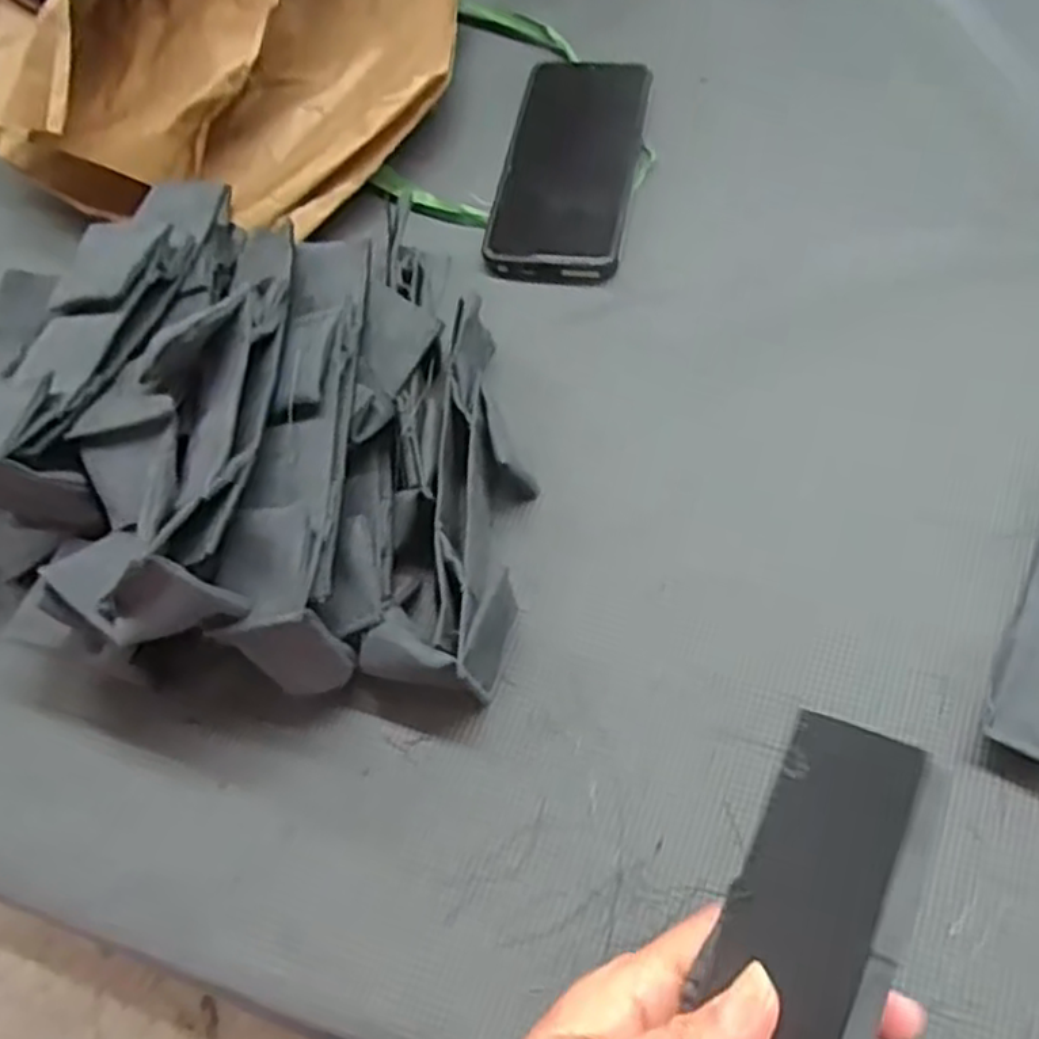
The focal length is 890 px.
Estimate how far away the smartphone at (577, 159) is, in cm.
52.6
